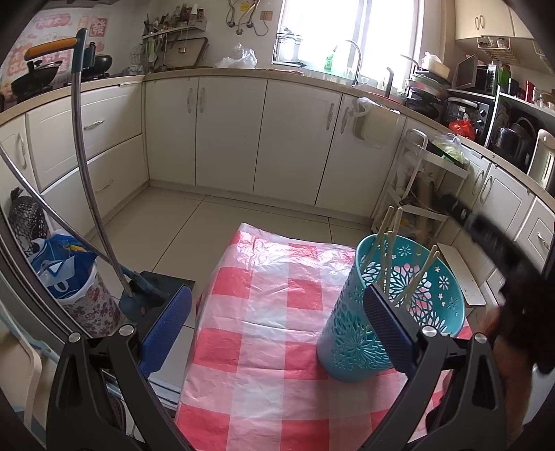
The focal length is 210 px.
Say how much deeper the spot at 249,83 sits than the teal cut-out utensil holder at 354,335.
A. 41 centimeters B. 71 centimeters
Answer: B
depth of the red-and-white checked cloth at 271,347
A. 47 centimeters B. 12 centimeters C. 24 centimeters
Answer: C
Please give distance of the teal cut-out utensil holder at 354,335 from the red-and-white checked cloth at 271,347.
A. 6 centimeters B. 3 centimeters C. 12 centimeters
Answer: C
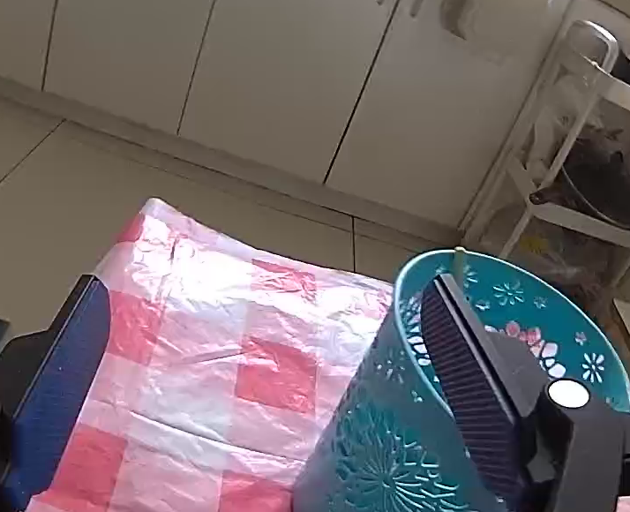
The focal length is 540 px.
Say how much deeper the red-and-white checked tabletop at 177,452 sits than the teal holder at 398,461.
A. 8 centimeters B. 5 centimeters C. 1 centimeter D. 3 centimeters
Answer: A
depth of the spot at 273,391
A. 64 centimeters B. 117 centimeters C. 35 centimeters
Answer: C
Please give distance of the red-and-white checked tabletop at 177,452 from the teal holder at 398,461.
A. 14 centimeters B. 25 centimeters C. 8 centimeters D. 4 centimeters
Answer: A
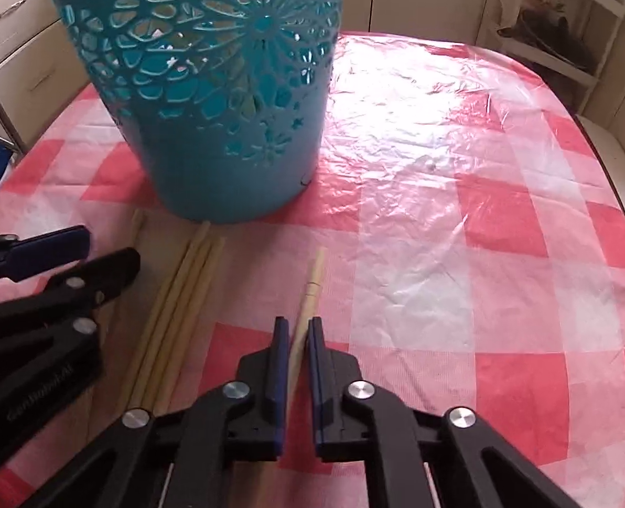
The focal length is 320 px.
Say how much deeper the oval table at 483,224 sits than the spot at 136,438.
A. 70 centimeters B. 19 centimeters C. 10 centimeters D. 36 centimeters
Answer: C
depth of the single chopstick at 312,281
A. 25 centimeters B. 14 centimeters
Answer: B
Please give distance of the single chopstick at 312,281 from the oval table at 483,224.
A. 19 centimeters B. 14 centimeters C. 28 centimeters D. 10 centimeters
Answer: D
